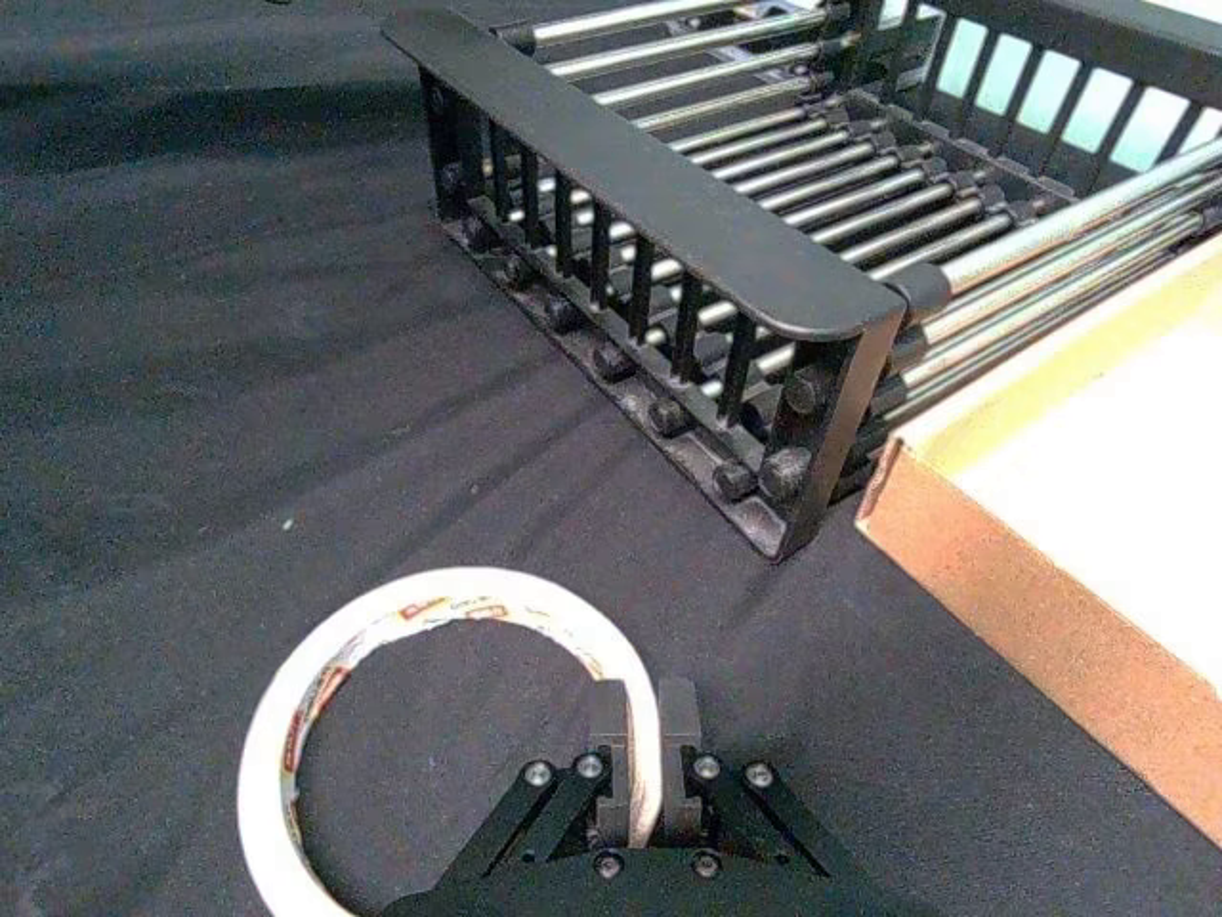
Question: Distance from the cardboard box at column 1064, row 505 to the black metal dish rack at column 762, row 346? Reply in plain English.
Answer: I'd say 10.7 cm.

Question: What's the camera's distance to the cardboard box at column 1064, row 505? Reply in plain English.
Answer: Somewhere near 23.3 cm.

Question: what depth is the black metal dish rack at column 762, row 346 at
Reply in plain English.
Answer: That's 25.9 cm.

